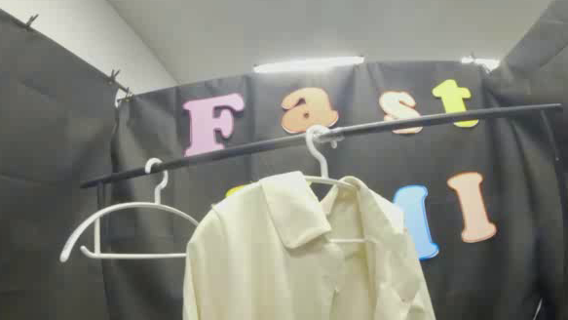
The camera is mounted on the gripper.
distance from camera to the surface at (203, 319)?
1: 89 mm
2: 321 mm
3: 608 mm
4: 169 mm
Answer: 2
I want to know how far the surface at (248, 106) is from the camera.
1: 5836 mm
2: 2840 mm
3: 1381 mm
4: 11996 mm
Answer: 3
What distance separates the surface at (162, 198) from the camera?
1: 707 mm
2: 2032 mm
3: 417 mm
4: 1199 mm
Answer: 4
